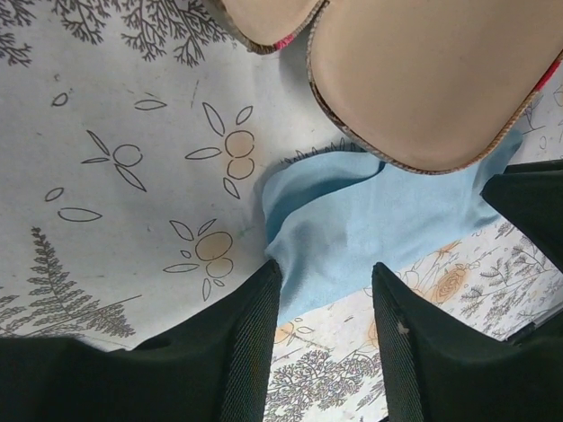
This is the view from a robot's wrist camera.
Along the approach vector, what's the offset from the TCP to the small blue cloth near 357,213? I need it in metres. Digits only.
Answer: 0.023
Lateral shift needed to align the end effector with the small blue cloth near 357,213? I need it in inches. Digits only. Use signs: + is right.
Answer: 0.5
